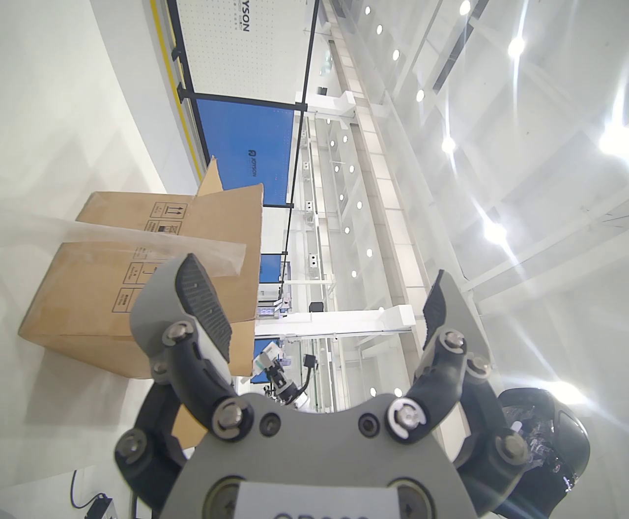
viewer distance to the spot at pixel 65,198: 30.7 centimetres
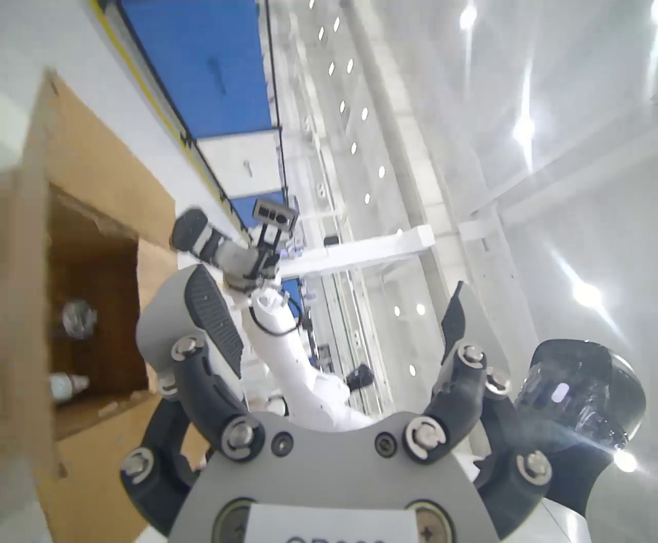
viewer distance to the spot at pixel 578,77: 239.5 centimetres
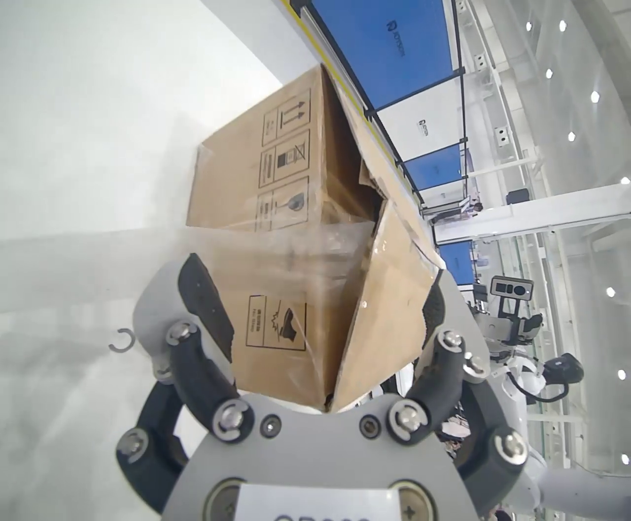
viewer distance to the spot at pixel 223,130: 23.5 centimetres
